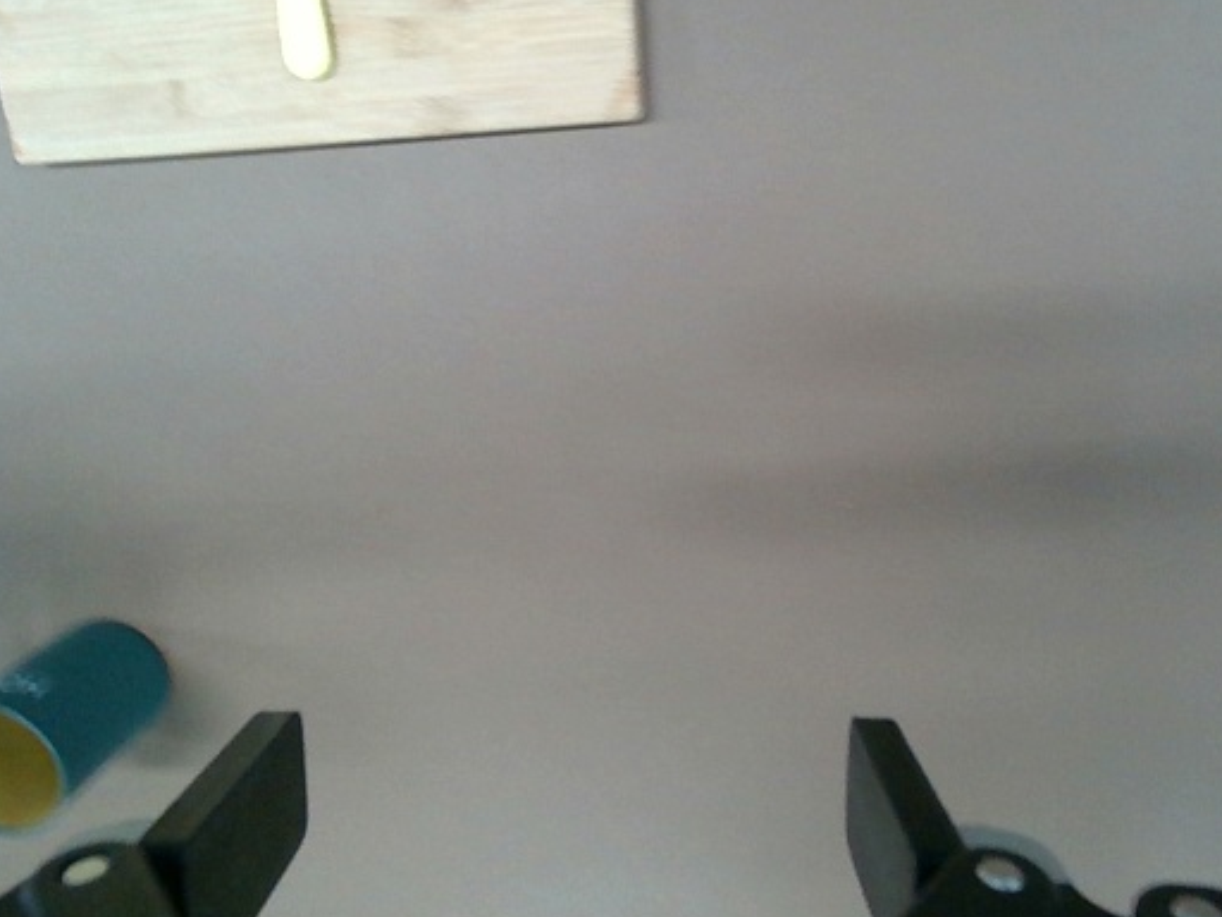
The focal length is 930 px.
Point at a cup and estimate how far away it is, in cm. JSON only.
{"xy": [36, 724], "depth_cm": 47.5}
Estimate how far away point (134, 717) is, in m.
0.54
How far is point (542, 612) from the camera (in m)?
0.53
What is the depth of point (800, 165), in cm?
45.5
